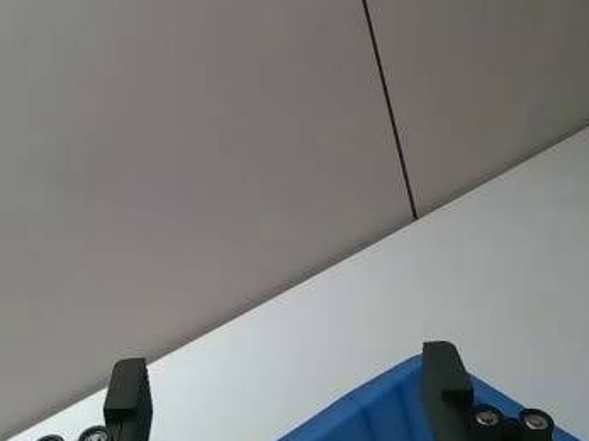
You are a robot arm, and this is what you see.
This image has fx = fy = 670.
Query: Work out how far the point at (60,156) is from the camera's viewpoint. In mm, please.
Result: 483
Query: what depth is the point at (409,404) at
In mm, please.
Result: 367
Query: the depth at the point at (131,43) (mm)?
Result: 489
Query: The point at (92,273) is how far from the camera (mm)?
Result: 518
